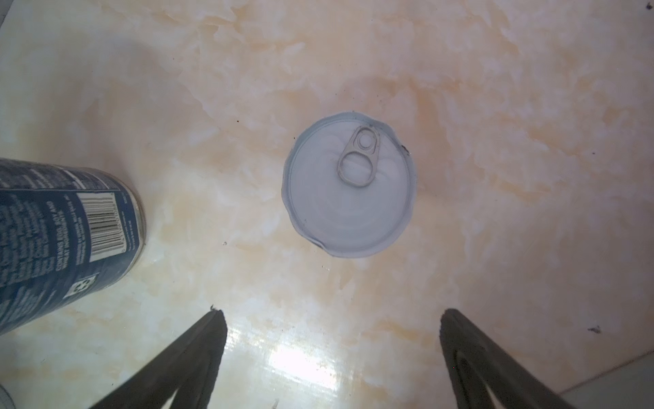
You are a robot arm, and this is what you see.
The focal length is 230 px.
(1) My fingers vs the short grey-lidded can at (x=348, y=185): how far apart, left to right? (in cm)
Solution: right: 1.1 cm
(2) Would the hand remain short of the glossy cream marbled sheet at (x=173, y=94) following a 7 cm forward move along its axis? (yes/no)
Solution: yes
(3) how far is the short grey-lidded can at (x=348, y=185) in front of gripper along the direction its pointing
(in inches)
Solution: 2.1 in
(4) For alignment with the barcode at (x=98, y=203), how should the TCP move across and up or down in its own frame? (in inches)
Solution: left: 5.5 in, then up: 0.8 in
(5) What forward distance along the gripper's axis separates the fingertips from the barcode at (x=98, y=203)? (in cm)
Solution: 6.2 cm
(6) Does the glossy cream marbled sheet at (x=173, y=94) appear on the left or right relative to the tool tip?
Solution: left
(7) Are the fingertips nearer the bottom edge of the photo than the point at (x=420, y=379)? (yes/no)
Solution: no
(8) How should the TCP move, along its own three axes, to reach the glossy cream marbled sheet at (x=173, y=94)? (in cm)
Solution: left: 11.7 cm, then up: 7.3 cm, then forward: 12.7 cm
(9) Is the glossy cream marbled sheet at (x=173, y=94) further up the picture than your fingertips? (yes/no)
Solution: yes
